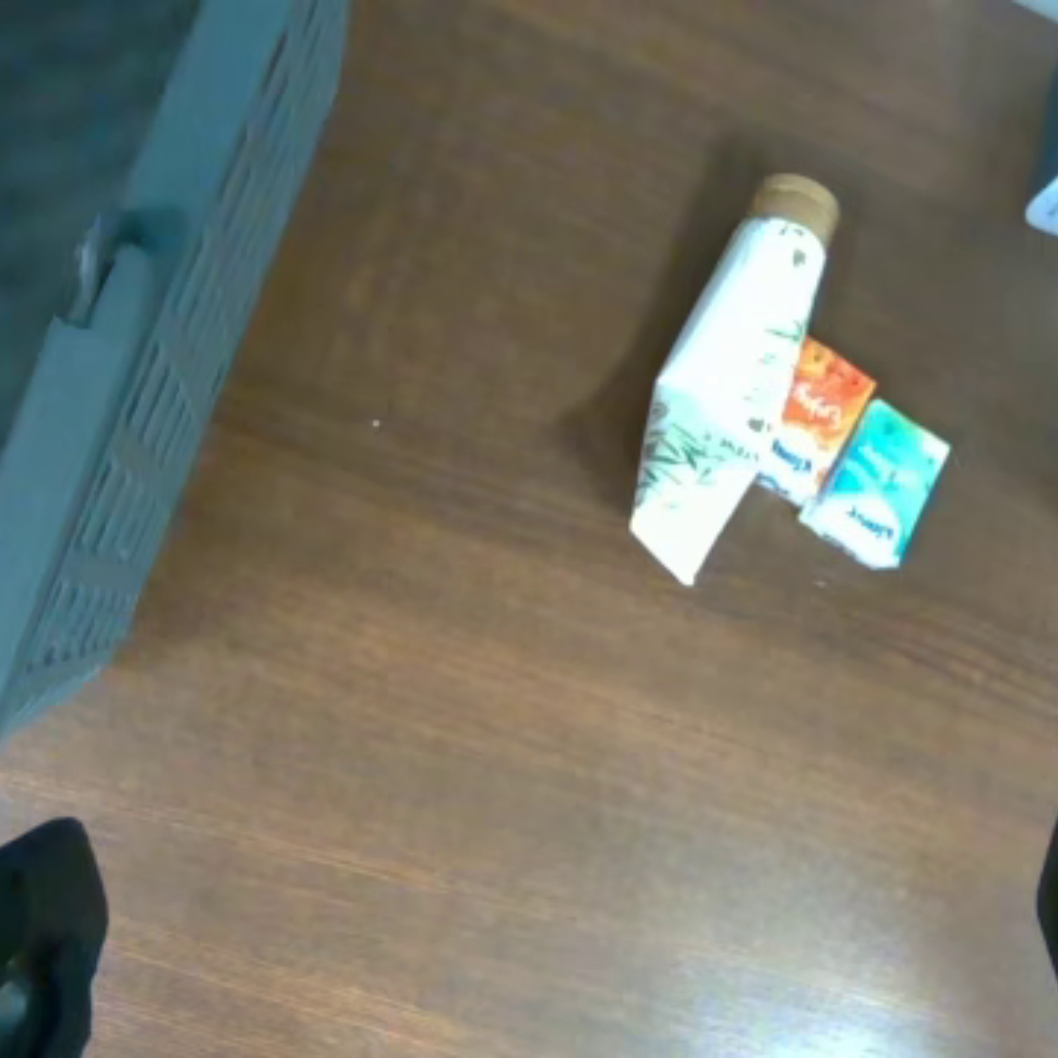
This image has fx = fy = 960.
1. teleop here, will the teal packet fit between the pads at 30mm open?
no
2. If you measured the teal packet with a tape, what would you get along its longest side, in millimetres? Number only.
77
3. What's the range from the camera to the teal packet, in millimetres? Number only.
491
